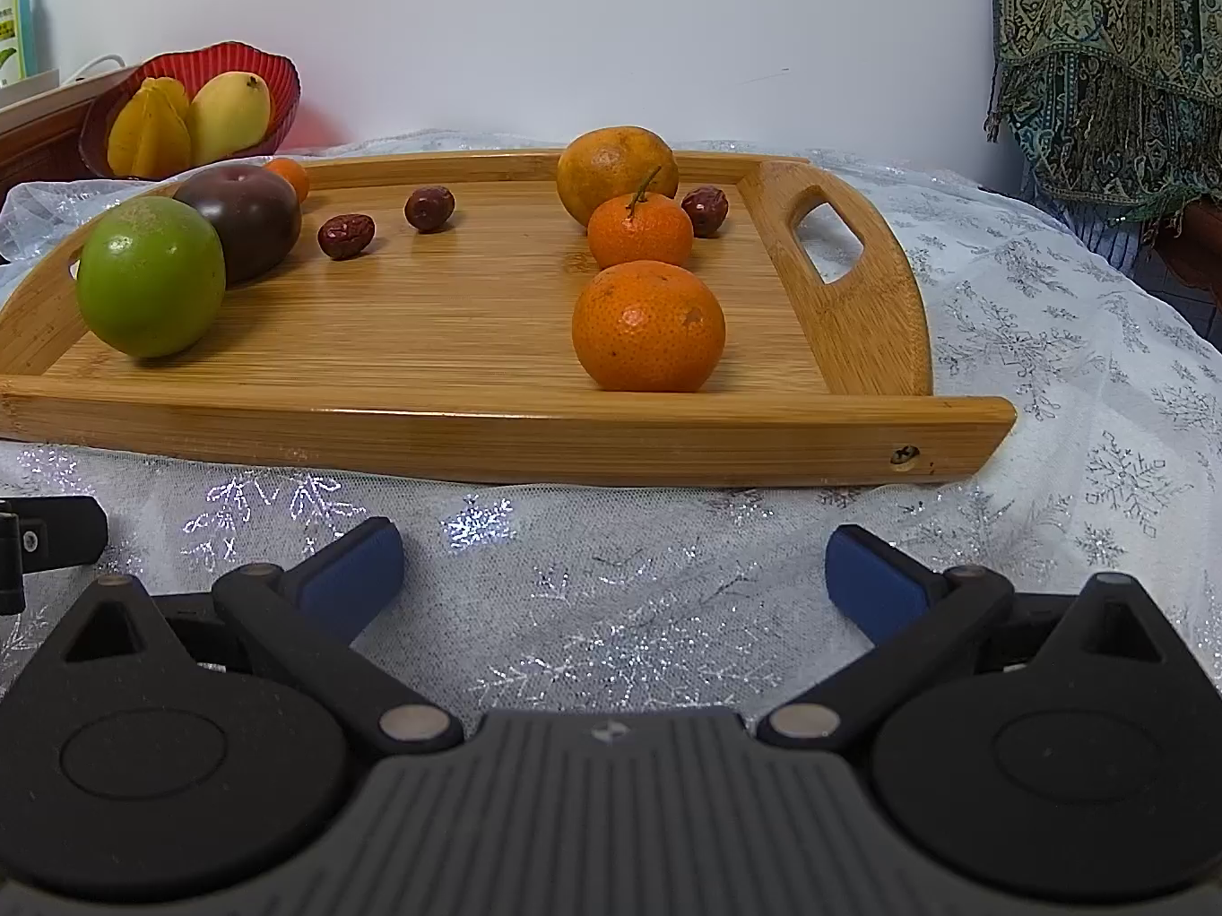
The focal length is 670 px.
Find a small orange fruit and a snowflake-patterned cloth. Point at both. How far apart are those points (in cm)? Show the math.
Small orange fruit: pixel (647, 330), depth ≈ 16.9 cm
Snowflake-patterned cloth: pixel (1146, 460), depth ≈ 17.9 cm
Gap across the image ≈ 18.4 cm
Depth gap = 17.9 - 16.9 = 1.0 cm
Distance = √(gap across the image² + depth gap²) = √(18.4² + 1.0²) = 18.4 cm
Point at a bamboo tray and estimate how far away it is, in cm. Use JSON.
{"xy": [423, 354], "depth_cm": 21.1}
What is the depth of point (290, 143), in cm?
64.3
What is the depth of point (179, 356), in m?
0.209
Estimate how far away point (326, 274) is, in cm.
26.6
